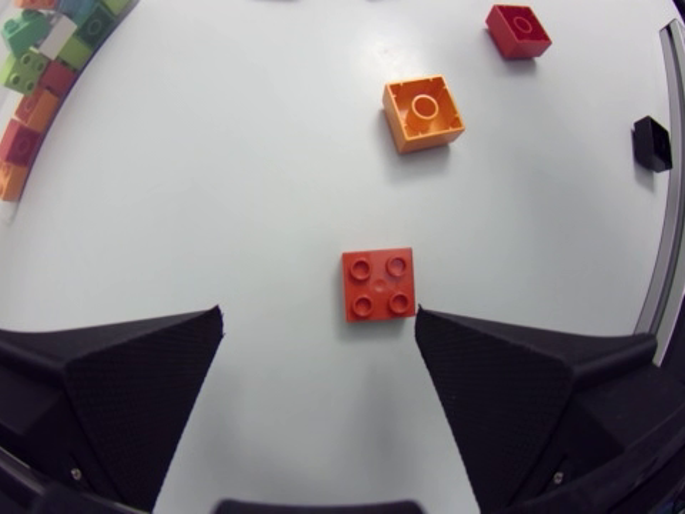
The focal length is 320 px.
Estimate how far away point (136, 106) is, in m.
0.178
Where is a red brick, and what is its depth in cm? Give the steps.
Location: (377, 286)
Edge pixels: (342, 288), (413, 283)
Span in pixels = sqrt((413 - 342)^2 + (288 - 283)^2) = 71 px
True span ≈ 3.2 cm
Depth = focal length * true span / span in pixels = 320 * 3.2 / 71 = 14.4 cm
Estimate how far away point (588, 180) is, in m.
0.150
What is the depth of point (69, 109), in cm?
18.6
